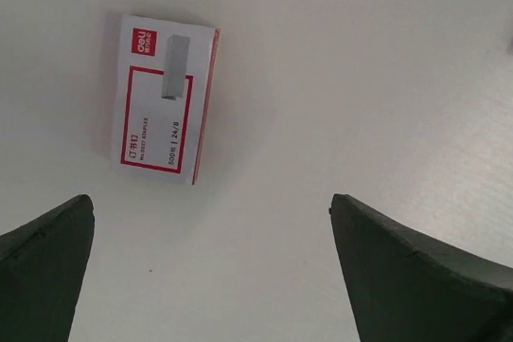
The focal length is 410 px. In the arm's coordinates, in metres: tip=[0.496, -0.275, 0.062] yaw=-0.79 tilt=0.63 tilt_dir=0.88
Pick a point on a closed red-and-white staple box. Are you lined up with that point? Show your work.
Closed red-and-white staple box: at (165, 99)
Going straight down, the gripper lands at: (219, 170)
Gap right in the image: about -0.022 m
Gap up in the image: about 0.035 m
Image right, in the arm's axes = (cos(yaw), sin(yaw)) = (cos(-0.79), sin(-0.79)) = (0.704, -0.710)
Image up, in the arm's axes = (-sin(yaw), cos(yaw)) = (0.710, 0.704)
Move = gap right * image right + gap up * image up = -0.022 * (0.704, -0.710) + 0.035 * (0.710, 0.704) = (0.009, 0.040) m
Goal = tip + move = (0.496, -0.275) + (0.009, 0.040) = (0.505, -0.235) m
Length of the move = sqrt(0.009^2 + 0.040^2) = 0.041 m
Lined up (within 0.02 m)? 0.041 >= 0.02, so no
